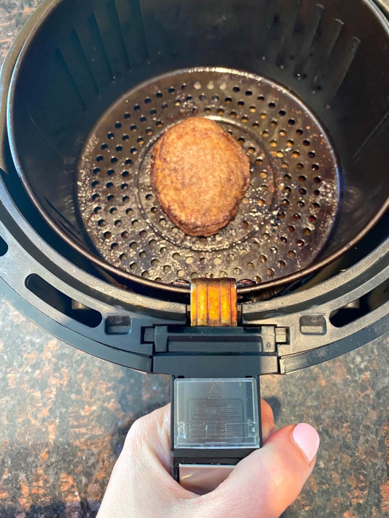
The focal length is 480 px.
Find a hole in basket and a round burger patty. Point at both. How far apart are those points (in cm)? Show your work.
Hole in basket: pixel (63, 301), depth ≈ 27.2 cm
Round burger patty: pixel (200, 176), depth ≈ 37.0 cm
Offset in the image plane ≈ 11.8 cm
Depth offset = 37.0 − 27.2 = 9.8 cm
Straight-line distance = √(offset in the image plane² + depth offset²) = √(11.8² + 9.8²) = 15.3 cm
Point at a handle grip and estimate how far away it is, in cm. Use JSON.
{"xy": [212, 428], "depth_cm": 23.2}
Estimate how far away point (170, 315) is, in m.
0.252
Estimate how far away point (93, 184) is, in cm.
38.2
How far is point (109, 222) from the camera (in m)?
0.372
